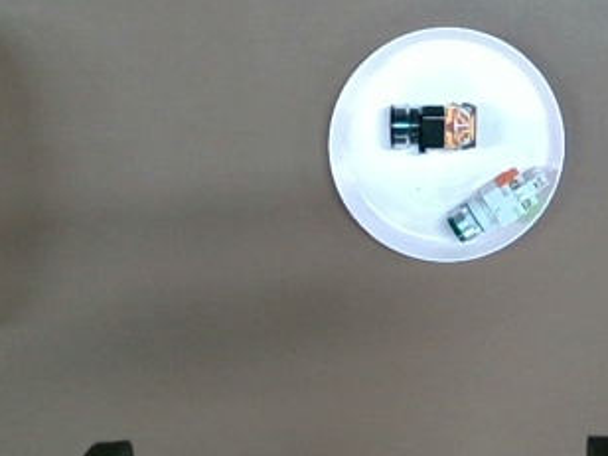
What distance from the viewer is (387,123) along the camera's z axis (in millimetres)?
603

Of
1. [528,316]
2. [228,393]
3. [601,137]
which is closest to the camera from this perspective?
[601,137]

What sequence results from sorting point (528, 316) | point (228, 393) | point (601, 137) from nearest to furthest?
point (601, 137) < point (528, 316) < point (228, 393)

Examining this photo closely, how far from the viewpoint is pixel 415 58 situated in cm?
58.8

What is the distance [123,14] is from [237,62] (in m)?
0.098

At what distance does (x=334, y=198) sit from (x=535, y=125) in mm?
172

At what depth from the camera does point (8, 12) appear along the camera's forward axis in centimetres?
63.2

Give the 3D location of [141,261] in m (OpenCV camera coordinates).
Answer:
(-0.132, 0.027, 0.659)

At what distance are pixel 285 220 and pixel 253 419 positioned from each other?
17.6cm

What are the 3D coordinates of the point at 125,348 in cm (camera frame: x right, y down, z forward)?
(-14.7, 10.0, 67.7)

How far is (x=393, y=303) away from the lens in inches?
25.00

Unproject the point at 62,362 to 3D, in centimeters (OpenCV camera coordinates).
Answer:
(-20.1, 11.2, 68.8)

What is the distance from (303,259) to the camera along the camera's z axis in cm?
63.9

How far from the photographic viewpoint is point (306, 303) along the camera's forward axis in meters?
0.646

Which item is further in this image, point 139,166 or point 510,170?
point 139,166

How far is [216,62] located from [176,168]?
0.093 metres

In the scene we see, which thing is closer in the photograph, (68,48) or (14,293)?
(68,48)

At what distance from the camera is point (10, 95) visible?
64.6 cm

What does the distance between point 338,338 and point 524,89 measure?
0.255 meters

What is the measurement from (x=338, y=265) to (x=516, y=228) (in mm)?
149

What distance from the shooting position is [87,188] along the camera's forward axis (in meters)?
0.653

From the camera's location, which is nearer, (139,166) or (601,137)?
(601,137)

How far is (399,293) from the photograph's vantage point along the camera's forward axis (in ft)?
2.076
